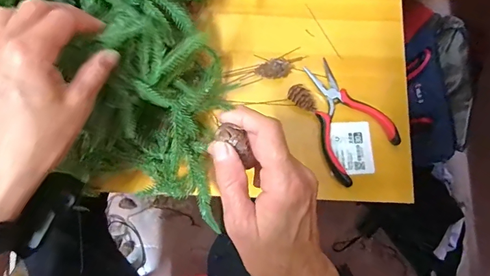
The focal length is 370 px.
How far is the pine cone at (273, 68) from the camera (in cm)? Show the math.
Edge pixels: (254, 68), (292, 68)
Real size across the line of sight: about 4.3 cm
Apparent size = 292 - 254 = 38 px
Depth = focal length * real size / apparent size = 370 * 4.3 / 38 = 41.9 cm
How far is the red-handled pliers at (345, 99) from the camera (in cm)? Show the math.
Edge pixels: (323, 58), (397, 145)
Real size across the line of sight: about 12.8 cm
Apparent size = sqrt((397 - 323)^2 + (145 - 58)^2) = 114 px
Depth = focal length * real size / apparent size = 370 * 12.8 / 114 = 41.5 cm
